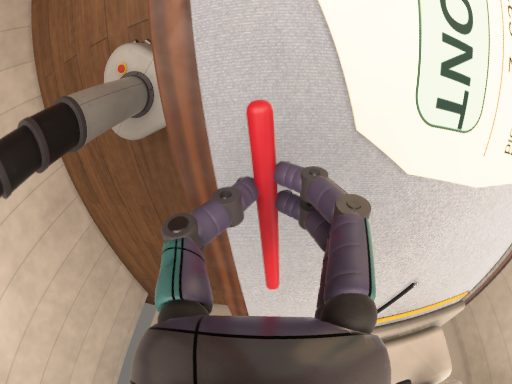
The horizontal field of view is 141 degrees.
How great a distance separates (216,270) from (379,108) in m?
0.350

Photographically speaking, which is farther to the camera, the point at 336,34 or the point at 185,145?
the point at 185,145

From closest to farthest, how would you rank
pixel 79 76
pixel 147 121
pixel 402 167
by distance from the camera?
pixel 402 167 → pixel 147 121 → pixel 79 76

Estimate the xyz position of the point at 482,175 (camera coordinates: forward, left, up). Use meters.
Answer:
(0.183, -0.352, 0.026)

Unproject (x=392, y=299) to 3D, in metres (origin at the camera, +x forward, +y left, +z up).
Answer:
(0.393, -0.341, -0.268)

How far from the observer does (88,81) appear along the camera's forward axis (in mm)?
807

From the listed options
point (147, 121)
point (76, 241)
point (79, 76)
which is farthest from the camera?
point (76, 241)

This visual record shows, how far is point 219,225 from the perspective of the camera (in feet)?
0.243

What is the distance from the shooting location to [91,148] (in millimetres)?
1067

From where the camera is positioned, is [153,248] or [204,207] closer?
[204,207]

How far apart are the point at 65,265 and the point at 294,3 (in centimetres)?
199.8

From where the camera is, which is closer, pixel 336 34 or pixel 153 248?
pixel 336 34

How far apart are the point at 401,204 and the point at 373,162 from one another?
8.7 cm

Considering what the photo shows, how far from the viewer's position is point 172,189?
47.53 inches

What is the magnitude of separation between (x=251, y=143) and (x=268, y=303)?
422mm

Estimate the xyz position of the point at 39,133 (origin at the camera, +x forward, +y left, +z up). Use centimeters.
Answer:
(24.2, 43.4, 11.7)

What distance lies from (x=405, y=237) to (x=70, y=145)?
71.0 centimetres

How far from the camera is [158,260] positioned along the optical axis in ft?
5.589

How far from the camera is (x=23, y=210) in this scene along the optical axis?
30.09 inches

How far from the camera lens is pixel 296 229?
268 mm

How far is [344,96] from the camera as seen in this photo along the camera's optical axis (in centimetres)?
16.7

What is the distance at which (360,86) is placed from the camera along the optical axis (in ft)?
0.515

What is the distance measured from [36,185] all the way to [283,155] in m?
1.734
